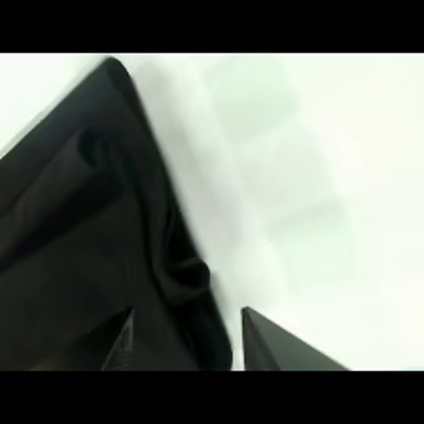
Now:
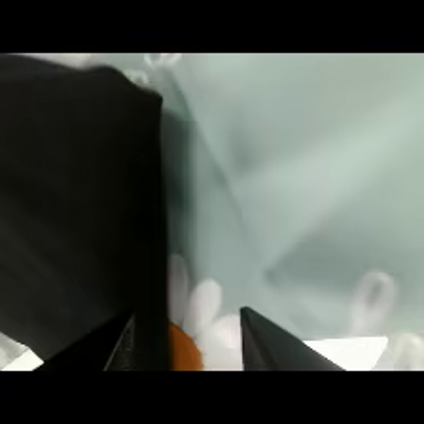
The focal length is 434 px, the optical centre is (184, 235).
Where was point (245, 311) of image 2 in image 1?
on the gripper
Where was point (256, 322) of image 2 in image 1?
on the gripper
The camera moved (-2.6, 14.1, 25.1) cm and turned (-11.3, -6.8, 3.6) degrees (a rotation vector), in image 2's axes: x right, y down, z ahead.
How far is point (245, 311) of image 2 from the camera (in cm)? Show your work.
Same point in image 1: it moves with the camera, so can't triangulate
Depth ≈ 18.9 cm
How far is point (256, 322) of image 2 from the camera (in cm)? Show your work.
Same point in image 1: it moves with the camera, so can't triangulate
Depth ≈ 17.5 cm
